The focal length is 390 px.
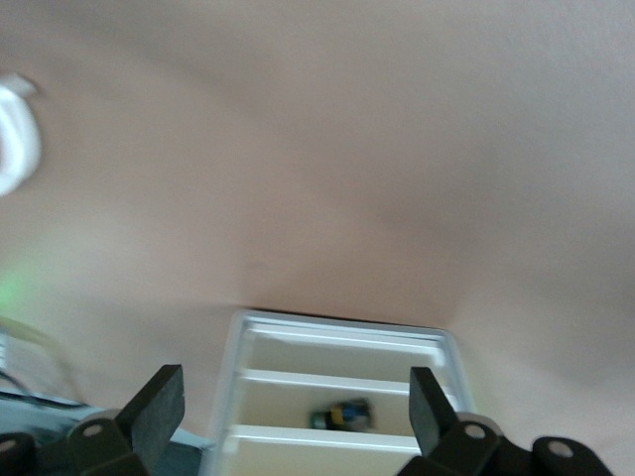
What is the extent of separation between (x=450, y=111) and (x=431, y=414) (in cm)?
27.2

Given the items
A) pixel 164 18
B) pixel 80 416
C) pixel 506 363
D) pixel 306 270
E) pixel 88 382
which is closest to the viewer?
pixel 164 18

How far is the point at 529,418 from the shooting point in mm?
687

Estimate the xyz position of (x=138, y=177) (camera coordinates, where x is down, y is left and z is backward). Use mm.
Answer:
(-64, 179, -376)

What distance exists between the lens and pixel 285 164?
36.1 centimetres

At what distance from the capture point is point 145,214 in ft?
1.331

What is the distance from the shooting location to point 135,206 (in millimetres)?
400

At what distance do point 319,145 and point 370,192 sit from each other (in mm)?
71

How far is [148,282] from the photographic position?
47.7 cm

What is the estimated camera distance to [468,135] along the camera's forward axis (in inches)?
13.19

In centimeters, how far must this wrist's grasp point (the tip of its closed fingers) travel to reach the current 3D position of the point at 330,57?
24.6

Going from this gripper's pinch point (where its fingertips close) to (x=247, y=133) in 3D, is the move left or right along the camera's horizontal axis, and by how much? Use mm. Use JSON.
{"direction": "left", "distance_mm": 55}

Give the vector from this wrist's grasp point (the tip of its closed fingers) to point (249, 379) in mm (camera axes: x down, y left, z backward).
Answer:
(94, 70, -272)

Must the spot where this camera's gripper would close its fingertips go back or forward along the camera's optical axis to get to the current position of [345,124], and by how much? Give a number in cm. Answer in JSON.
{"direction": "forward", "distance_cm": 16.9}

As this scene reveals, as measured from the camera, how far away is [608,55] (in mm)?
289

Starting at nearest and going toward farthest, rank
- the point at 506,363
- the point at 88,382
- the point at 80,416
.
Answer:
the point at 506,363 → the point at 88,382 → the point at 80,416

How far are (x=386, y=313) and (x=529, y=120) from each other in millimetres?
282

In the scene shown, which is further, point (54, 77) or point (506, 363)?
point (506, 363)

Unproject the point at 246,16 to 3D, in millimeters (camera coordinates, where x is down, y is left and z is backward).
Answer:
(-166, 54, -280)

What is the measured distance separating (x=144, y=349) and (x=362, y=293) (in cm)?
34.9

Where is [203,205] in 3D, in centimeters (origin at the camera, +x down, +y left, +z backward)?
(-3.8, 12.0, -39.6)

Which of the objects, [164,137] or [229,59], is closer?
[229,59]

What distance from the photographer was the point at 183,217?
1.336ft

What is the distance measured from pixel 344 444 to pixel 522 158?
0.332 metres

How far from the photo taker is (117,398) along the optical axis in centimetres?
68.7

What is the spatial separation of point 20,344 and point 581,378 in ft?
2.833

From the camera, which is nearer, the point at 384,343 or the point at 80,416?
the point at 384,343
